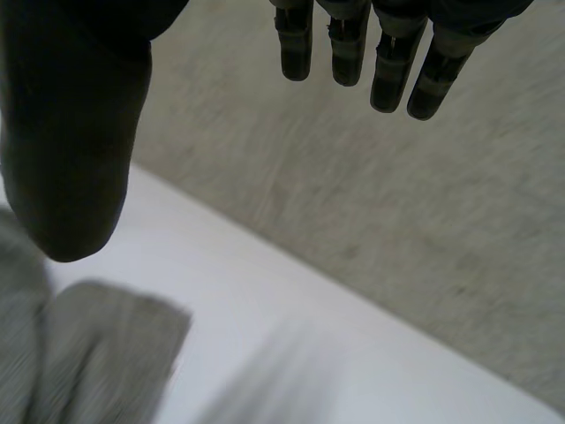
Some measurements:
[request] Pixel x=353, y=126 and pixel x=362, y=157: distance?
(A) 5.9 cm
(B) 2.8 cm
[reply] (A)
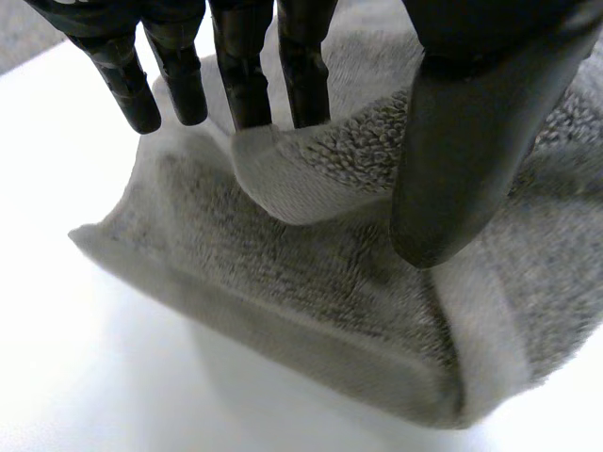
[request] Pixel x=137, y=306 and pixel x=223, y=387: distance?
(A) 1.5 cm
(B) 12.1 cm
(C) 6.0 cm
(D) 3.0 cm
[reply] (C)
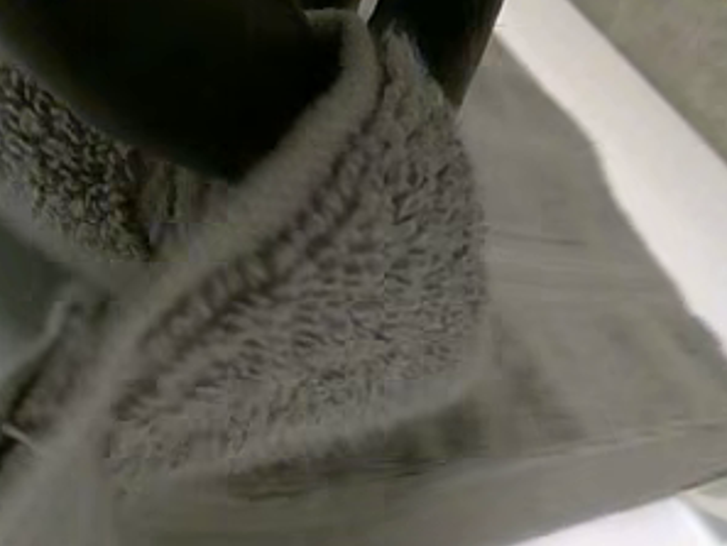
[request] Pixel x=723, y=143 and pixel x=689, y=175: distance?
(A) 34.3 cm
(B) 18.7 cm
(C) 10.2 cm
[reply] (C)
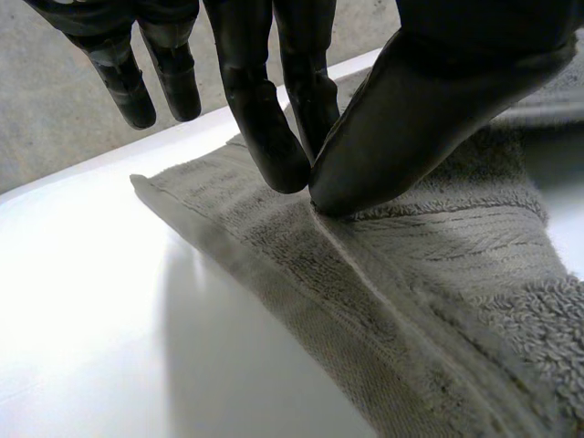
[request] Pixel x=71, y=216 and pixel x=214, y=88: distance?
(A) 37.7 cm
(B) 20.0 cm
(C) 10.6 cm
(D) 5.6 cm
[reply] (A)
